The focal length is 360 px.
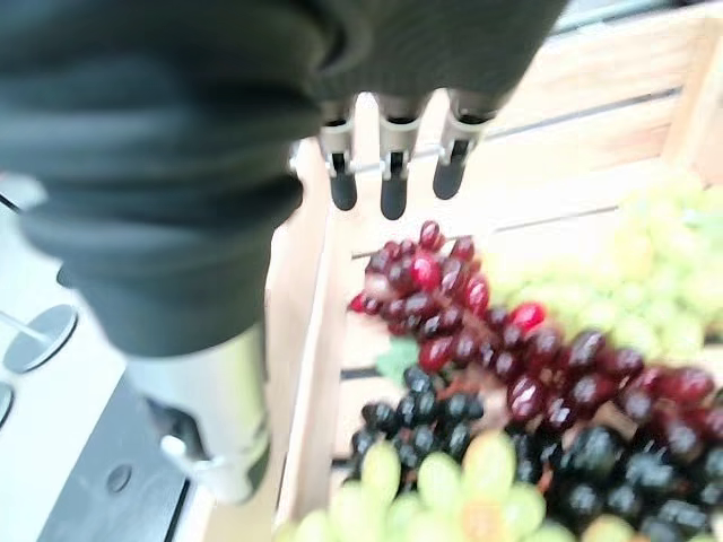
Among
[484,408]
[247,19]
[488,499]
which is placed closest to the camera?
[247,19]

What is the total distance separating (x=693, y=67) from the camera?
0.289 m

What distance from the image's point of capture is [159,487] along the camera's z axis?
0.322m

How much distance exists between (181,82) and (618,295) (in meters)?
0.299

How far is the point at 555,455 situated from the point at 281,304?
195 mm

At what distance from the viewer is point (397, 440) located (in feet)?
0.735

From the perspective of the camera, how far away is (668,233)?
25.2cm

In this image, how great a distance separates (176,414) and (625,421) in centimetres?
24.3

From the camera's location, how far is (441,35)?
0.212 ft

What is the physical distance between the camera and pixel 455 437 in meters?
0.210

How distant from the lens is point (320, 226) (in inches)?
13.81

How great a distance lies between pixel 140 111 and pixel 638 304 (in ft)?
0.991

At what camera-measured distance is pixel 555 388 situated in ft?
0.731

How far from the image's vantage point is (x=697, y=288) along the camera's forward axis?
22.9 cm

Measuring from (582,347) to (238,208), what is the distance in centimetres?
23.8

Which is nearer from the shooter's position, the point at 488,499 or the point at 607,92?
the point at 488,499

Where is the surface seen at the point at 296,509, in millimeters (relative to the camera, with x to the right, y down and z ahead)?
(-28, 131, 213)

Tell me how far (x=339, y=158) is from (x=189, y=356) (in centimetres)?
13.0

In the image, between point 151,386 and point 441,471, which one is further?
point 441,471

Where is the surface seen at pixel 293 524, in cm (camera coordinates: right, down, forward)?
(-2.9, 13.4, 20.5)

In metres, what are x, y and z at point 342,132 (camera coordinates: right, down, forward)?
(-0.001, -0.066, 0.154)

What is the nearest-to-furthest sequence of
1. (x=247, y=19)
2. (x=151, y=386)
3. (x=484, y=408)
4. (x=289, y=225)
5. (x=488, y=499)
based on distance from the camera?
1. (x=247, y=19)
2. (x=151, y=386)
3. (x=488, y=499)
4. (x=484, y=408)
5. (x=289, y=225)

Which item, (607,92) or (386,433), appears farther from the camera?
(607,92)
